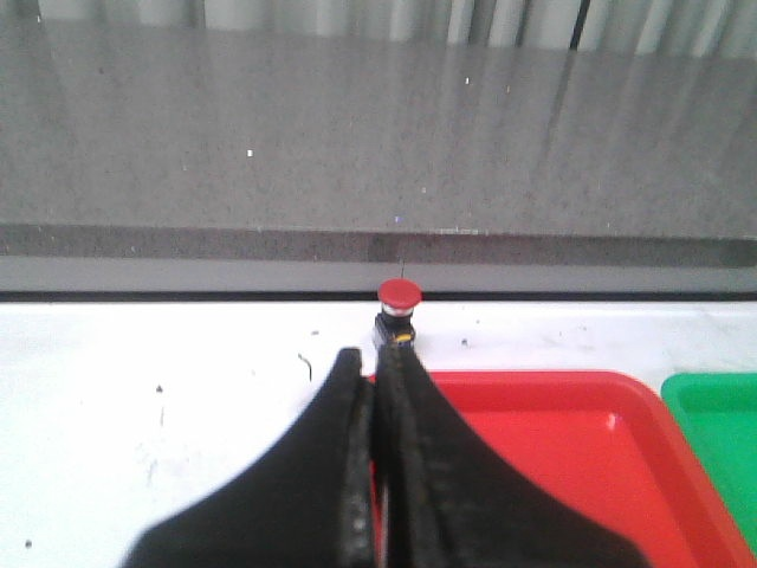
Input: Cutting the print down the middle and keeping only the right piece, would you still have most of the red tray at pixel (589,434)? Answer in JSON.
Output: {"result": "yes"}
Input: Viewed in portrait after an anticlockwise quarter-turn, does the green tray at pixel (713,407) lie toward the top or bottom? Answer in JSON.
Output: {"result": "top"}
